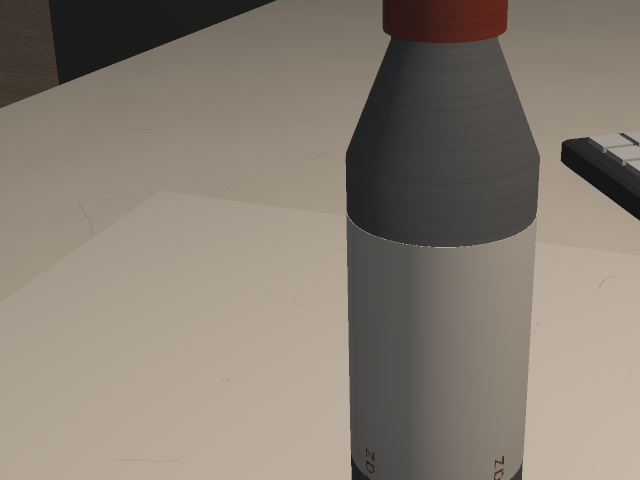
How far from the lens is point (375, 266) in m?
0.280

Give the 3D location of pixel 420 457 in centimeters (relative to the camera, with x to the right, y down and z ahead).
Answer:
(2.6, 5.7, 29.5)

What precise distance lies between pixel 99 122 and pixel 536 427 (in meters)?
0.387

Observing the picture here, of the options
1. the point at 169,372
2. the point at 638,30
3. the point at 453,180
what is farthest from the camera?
the point at 638,30

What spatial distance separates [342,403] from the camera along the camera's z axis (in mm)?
372

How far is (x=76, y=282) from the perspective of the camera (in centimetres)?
46.1

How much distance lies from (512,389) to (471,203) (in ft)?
0.190

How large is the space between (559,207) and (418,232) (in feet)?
0.891

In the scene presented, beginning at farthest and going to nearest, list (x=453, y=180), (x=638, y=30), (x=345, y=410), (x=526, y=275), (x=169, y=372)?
(x=638, y=30)
(x=169, y=372)
(x=345, y=410)
(x=526, y=275)
(x=453, y=180)

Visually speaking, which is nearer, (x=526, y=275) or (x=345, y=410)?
(x=526, y=275)

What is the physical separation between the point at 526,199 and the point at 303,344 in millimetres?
154

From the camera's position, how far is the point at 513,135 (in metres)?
0.269

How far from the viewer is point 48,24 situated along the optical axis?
3.749 metres

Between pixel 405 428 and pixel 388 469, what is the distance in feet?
0.051

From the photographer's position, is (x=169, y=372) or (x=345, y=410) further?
(x=169, y=372)

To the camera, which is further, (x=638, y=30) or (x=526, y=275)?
(x=638, y=30)

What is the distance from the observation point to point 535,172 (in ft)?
0.906

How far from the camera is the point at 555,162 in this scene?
58.1 centimetres

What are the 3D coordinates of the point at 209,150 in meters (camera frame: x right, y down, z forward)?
(-0.060, -0.049, 0.612)

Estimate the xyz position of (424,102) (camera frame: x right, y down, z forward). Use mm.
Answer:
(25, -32, 264)

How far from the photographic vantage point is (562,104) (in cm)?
67.1

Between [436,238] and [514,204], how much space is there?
21mm

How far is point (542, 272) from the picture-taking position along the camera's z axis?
458 mm
